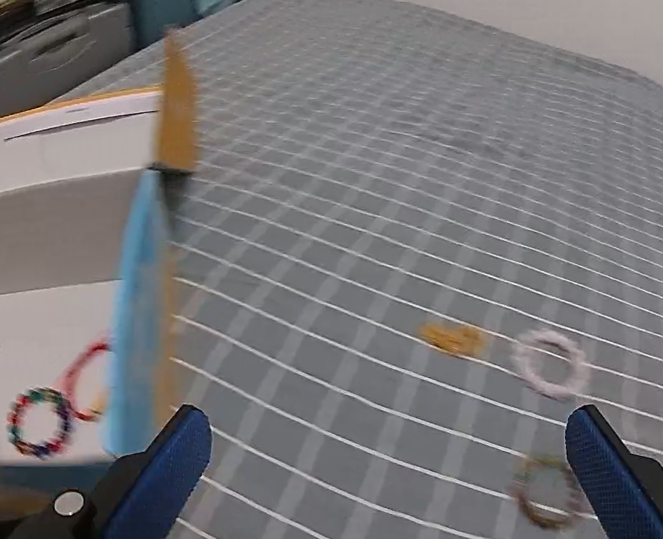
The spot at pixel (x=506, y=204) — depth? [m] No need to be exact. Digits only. 0.53
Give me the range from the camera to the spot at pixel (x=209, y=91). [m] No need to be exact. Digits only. 0.72
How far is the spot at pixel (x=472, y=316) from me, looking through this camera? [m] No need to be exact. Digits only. 0.38
